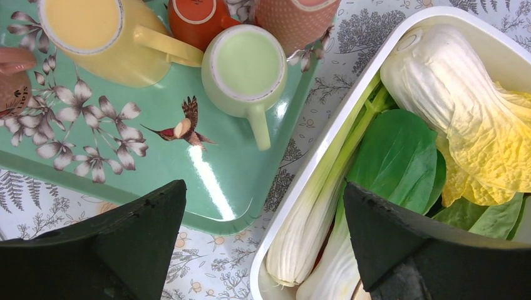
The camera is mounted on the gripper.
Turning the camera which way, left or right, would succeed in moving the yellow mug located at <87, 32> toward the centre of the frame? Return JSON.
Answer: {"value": "left"}
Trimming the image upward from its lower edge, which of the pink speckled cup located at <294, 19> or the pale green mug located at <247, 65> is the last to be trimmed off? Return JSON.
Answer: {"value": "the pink speckled cup"}
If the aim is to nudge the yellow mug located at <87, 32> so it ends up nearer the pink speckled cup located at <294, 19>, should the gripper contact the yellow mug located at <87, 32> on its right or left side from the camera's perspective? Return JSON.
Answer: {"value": "left"}
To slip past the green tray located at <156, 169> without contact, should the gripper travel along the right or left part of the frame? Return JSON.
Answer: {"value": "right"}
